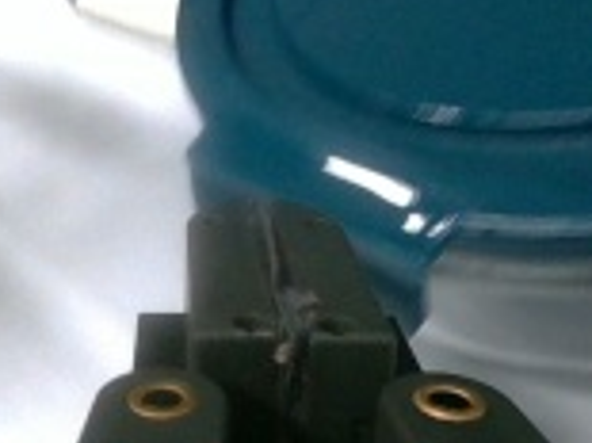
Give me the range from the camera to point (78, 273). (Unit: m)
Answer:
0.25 m
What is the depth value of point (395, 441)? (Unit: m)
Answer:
0.07 m
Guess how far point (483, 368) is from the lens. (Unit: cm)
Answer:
19 cm
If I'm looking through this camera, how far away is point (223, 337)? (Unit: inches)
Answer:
3 in
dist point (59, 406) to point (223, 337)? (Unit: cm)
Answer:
16 cm
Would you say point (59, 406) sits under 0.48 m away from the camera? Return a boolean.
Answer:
true
